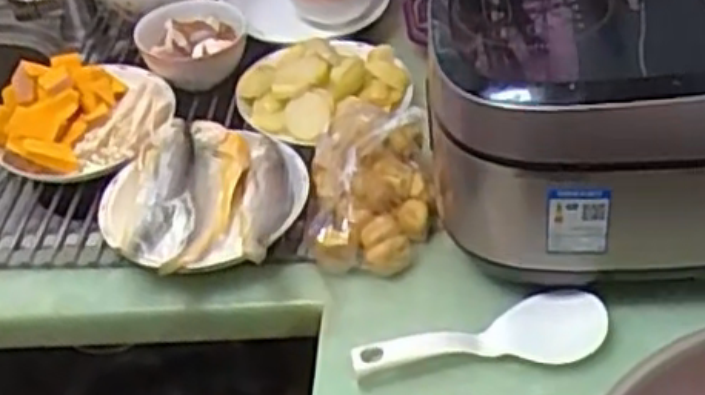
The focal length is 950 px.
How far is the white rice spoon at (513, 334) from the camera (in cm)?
73.3
